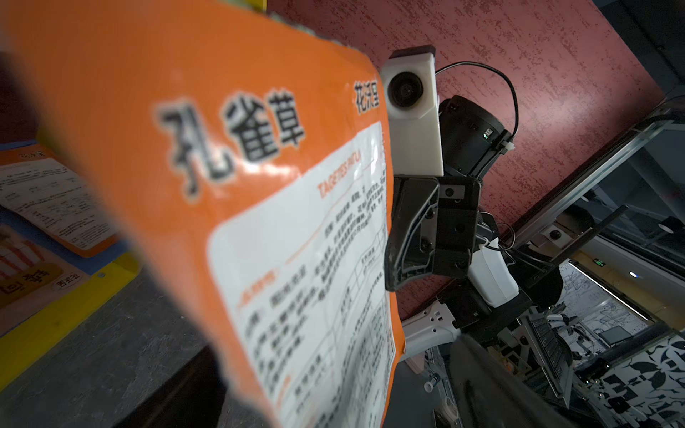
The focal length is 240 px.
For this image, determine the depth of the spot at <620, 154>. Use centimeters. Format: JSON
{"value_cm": 57.1}
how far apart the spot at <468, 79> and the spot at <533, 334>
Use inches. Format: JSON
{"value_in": 22.8}
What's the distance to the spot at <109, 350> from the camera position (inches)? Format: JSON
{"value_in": 14.2}
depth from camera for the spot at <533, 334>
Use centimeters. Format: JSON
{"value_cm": 55.1}
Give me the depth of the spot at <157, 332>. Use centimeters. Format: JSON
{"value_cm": 41.7}
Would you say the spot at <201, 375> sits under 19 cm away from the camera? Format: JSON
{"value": true}
